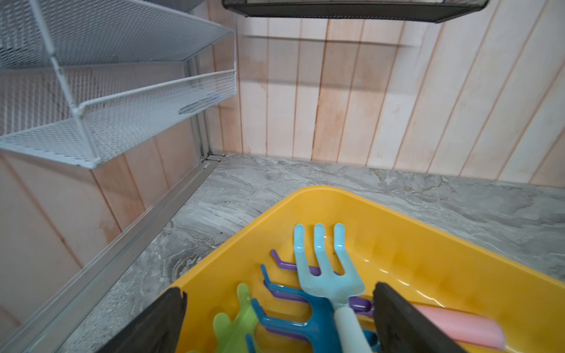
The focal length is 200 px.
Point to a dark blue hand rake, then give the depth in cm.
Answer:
(293, 321), 18.2 cm

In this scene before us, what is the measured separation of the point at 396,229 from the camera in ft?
0.698

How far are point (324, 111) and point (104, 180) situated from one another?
41.4cm

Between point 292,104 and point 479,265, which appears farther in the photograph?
point 292,104

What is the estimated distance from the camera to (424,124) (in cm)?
42.3

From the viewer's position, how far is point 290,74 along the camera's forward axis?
41.3 cm

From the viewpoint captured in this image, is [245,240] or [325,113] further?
[325,113]

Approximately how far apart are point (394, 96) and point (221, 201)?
39.5 centimetres

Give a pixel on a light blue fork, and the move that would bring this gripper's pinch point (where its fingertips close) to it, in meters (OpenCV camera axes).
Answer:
(324, 275), offset (0.050, 0.045, 0.116)

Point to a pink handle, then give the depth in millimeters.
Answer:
(458, 328), 166 millimeters

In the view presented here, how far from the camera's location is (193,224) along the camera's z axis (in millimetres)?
279

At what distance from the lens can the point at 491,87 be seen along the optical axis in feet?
1.253

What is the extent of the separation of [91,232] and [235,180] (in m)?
0.220

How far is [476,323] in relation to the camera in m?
0.168

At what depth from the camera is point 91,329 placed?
17.6 cm

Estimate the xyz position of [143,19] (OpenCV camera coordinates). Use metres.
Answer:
(-0.127, -0.143, 0.187)

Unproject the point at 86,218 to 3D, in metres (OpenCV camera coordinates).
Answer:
(-0.272, 0.051, 0.281)

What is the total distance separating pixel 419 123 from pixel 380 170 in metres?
0.123

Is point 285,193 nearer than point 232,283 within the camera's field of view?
No

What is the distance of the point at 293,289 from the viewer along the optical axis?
0.196 metres
